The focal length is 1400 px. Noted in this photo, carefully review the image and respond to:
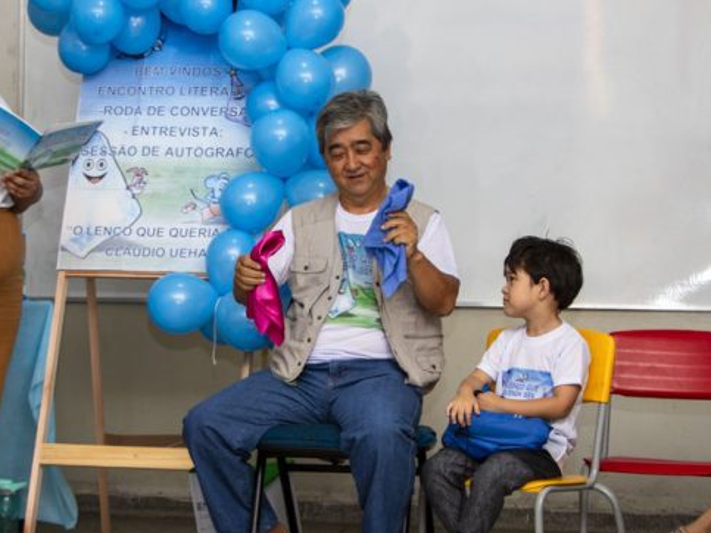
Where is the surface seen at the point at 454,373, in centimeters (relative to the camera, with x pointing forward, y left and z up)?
(461, -32, -35)

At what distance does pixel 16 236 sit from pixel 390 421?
3.80ft

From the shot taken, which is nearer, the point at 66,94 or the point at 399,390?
the point at 399,390

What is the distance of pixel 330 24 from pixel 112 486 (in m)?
1.96

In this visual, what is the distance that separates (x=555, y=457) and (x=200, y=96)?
1.47 meters

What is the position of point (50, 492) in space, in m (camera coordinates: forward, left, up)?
(3.95, 0.87, -0.64)

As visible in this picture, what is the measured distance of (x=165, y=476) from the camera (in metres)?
4.87

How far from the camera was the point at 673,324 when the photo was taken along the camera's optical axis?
14.6 ft

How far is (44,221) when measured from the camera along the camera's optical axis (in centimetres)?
469

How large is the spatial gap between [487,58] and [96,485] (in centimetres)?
201

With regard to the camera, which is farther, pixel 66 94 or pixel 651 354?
pixel 66 94

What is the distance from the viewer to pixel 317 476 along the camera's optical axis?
15.5 feet

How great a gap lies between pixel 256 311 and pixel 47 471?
0.90 meters

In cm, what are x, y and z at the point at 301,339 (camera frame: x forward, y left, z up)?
(361, 14, -19)

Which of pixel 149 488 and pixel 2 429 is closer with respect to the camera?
pixel 2 429

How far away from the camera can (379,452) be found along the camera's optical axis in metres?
3.32

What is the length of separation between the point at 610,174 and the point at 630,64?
358mm

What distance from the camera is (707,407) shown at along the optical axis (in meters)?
4.50

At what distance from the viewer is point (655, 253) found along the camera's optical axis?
4.47 meters

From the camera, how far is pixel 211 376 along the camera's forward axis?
4.78m

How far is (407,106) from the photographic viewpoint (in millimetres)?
4585
